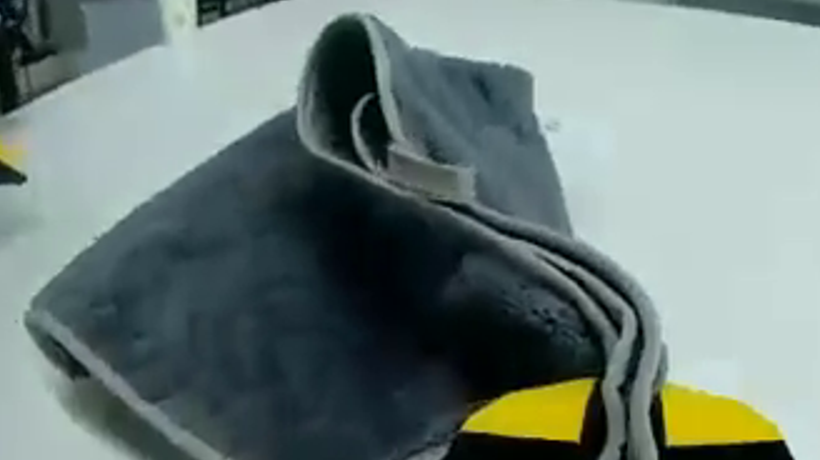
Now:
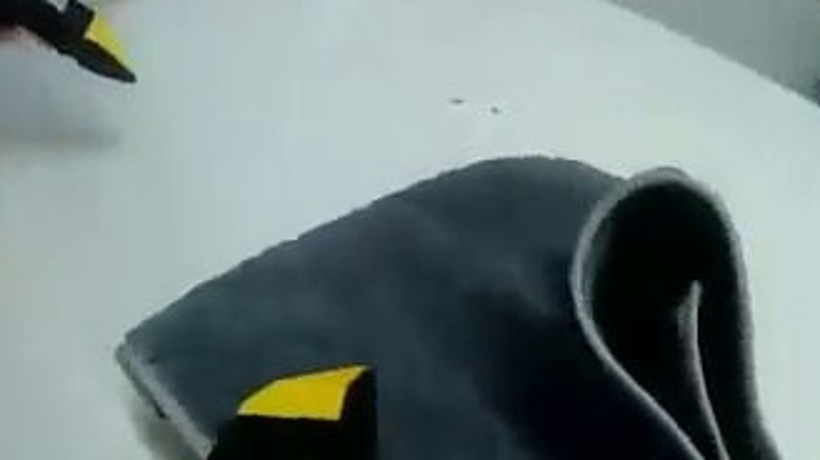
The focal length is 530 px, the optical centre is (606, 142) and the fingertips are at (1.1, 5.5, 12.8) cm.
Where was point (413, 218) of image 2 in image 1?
[243, 154]
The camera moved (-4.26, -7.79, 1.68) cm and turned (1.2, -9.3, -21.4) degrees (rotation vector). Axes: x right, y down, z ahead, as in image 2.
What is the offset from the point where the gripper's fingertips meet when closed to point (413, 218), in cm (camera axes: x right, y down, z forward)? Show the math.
Same point in image 1: (243, 154)
Lens distortion: too large to triangulate
Depth ≈ 21.3 cm
Right of the camera ≈ -8.2 cm
Down from the camera ≈ 3.2 cm
Offset = (right, down, depth) − fingertips = (-8.2, 3.2, 21.3) − (1.1, 5.5, 12.8) = (-9.3, -2.3, 8.5) cm
Between the fingers? no
